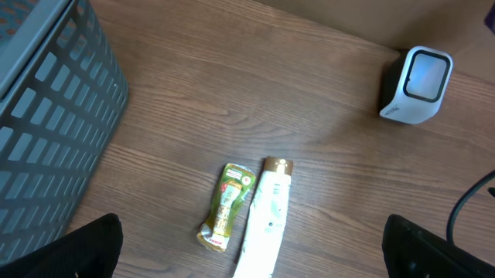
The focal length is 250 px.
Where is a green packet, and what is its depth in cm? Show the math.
Pixel: (237, 180)
Endpoints: (207, 248), (243, 166)
Size in pixels = √((243 - 207)² + (248 - 166)²) = 90 px
True size ≈ 13.7 cm
Depth = focal length · true size / size in pixels = 250 · 13.7 / 90 = 38.1 cm
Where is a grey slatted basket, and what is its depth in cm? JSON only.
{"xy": [64, 96], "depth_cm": 25.7}
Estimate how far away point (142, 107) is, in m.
0.46
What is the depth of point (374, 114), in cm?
50.8
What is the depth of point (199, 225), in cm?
42.3
